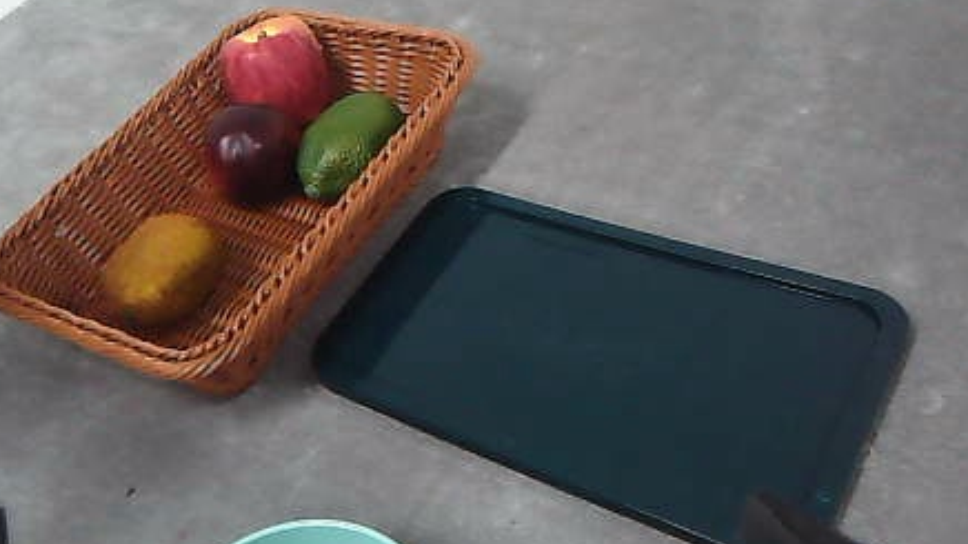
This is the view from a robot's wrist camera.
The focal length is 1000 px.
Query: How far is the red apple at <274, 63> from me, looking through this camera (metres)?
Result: 0.635
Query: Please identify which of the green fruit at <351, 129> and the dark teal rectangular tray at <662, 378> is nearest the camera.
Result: dark teal rectangular tray
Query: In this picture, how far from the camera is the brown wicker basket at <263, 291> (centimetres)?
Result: 50.8
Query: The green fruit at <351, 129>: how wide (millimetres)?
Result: 41
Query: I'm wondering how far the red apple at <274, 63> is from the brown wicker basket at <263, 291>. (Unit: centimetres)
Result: 19.3
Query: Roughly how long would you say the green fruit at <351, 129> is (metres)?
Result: 0.074
